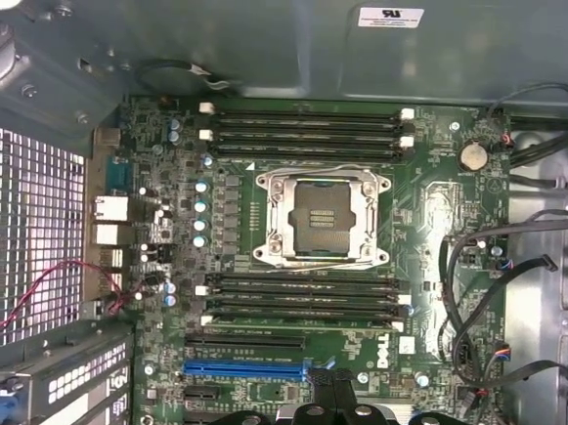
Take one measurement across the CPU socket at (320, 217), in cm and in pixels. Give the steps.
Real size ≈ 8.3 cm
Edge pixels: (267, 216), (376, 219)
Apparent size = √((376 − 267)² + (219 − 216)²) = 109 px
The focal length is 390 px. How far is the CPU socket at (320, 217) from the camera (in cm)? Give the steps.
Distance = focal length × real size / apparent size = 390 × 8.3 / 109 = 29.7 cm
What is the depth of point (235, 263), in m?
0.298
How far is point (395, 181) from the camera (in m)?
0.296
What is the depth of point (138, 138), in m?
0.300
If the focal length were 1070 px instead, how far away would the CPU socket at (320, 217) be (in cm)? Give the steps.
Distance = focal length × real size / apparent size = 1070 × 8.3 / 109 = 81.5 cm
